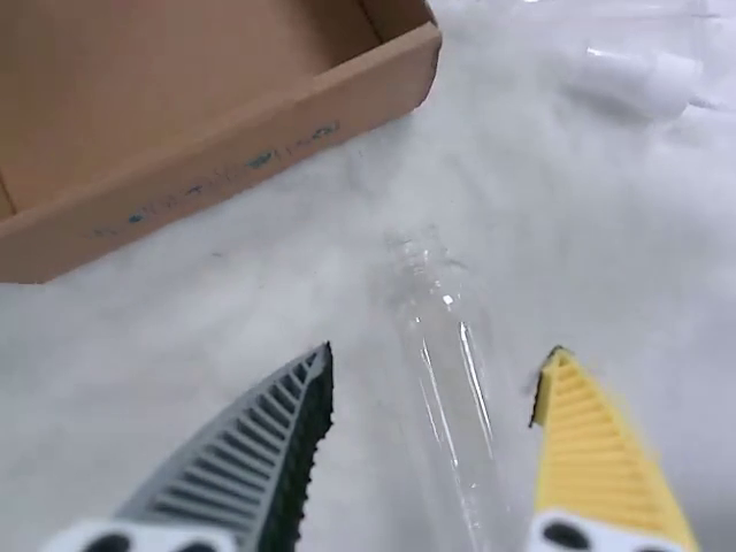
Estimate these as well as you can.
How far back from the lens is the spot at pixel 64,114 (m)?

Approx. 0.195 m

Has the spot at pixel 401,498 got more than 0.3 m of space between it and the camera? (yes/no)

No

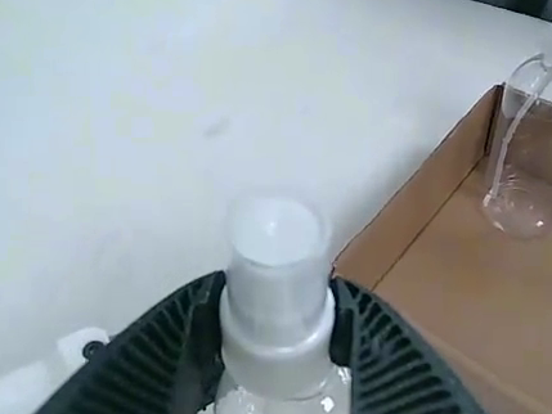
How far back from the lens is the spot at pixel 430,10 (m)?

Approx. 0.428 m

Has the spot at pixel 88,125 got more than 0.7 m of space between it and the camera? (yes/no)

No

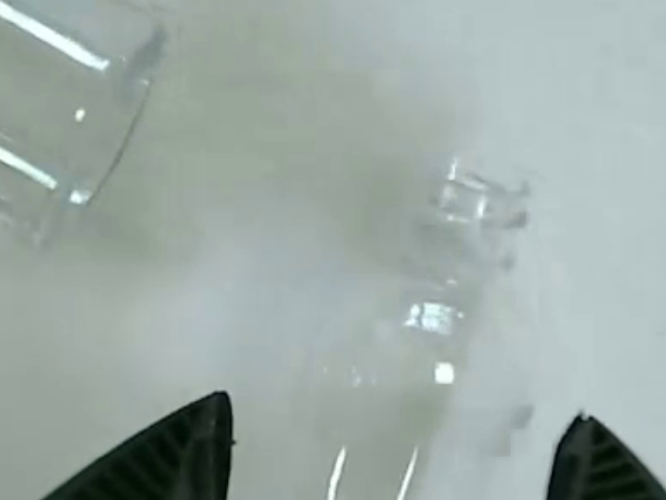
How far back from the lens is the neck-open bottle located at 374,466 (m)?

Approx. 0.158 m

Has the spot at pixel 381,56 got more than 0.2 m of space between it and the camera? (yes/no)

No

